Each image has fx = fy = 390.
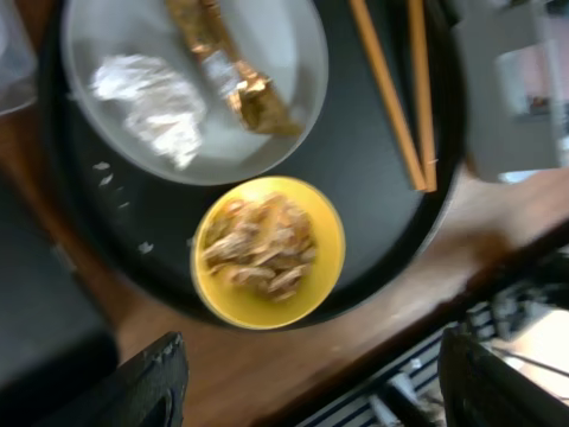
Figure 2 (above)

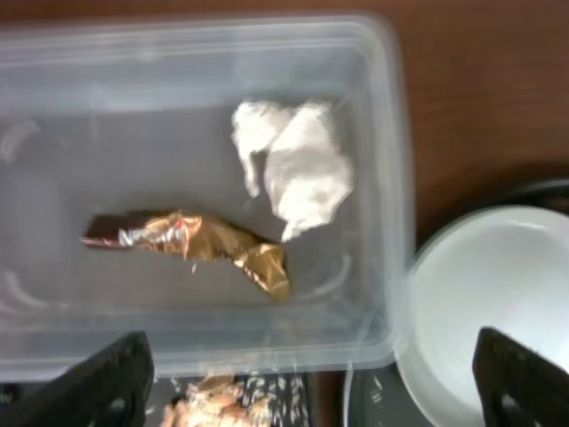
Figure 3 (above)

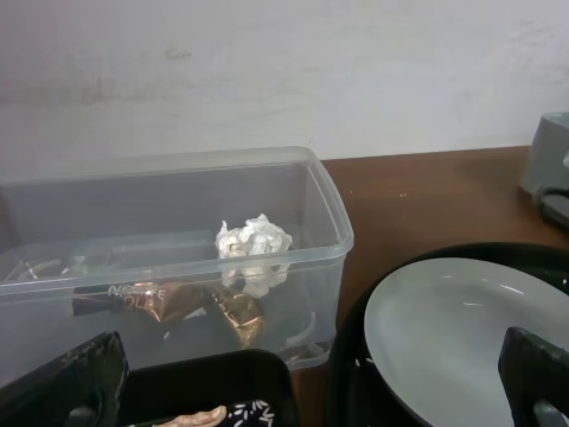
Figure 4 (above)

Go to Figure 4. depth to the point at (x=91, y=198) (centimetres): 40
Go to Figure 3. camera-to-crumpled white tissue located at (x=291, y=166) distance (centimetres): 27
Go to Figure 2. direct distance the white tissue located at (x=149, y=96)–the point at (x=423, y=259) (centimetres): 31
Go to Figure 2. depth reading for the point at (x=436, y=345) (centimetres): 41
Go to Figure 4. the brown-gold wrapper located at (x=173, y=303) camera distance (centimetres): 25
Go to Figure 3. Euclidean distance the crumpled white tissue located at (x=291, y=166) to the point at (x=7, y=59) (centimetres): 18
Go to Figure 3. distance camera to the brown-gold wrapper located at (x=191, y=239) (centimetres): 28
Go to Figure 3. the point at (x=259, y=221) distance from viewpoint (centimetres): 31
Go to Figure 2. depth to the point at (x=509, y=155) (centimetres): 36
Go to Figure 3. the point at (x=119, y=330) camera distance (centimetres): 31
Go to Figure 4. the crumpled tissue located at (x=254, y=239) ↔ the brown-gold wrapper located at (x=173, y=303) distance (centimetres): 13
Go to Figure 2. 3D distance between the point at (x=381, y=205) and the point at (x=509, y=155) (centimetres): 14
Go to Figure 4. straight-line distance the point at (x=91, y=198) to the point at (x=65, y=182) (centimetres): 3
